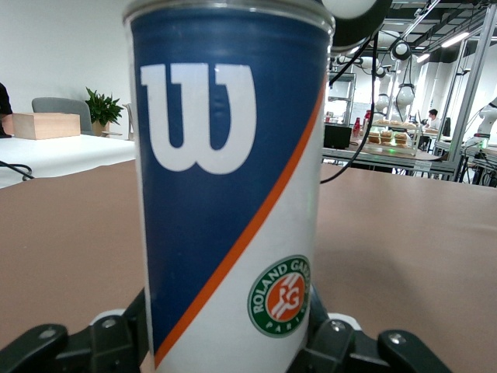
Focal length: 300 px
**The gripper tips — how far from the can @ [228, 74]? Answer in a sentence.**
The separation between the fingertips and the can measures 5 inches.

